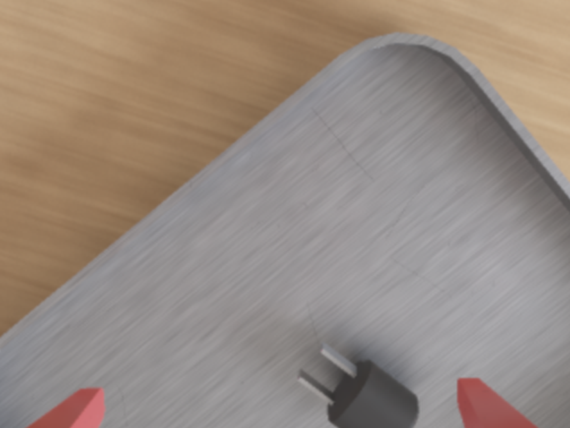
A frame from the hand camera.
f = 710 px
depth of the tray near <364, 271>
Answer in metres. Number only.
0.257
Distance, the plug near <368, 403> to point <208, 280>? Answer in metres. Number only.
0.070
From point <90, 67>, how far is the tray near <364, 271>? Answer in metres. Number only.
0.121
